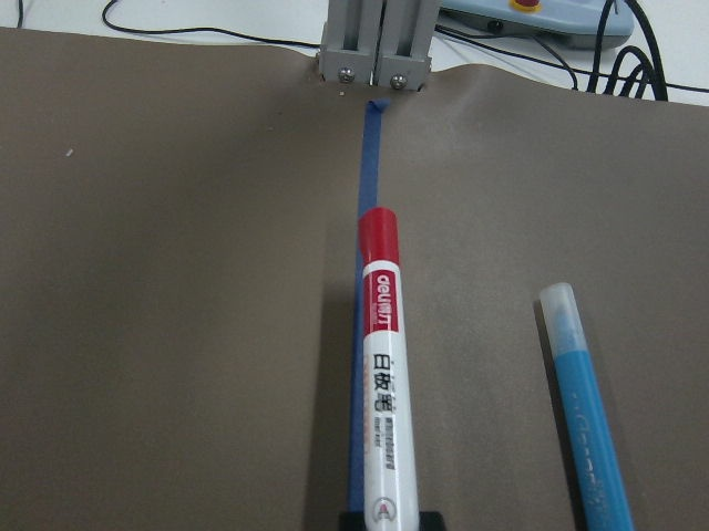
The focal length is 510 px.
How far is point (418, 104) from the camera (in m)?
0.326
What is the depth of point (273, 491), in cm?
19.0
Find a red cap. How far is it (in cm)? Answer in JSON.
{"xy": [378, 231], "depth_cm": 21.1}
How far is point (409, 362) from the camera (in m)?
0.225
